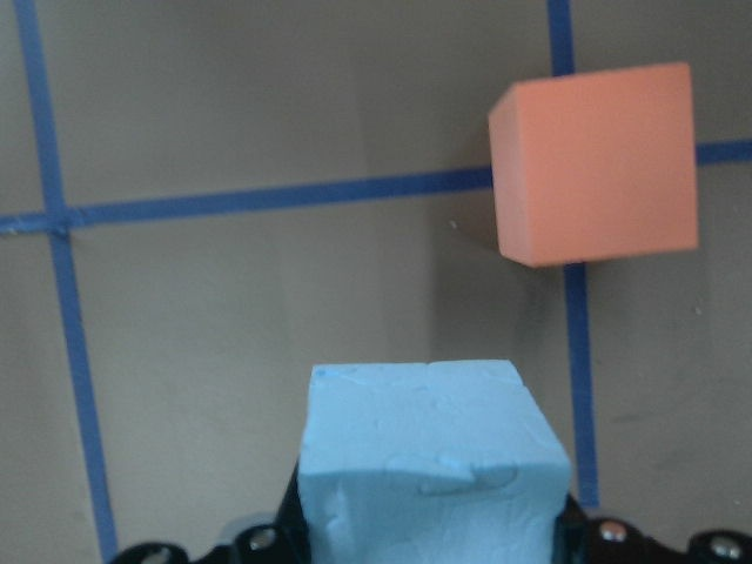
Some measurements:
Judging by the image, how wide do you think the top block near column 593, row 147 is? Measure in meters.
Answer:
approximately 0.075 meters
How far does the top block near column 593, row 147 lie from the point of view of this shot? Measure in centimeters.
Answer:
approximately 19.2 centimeters
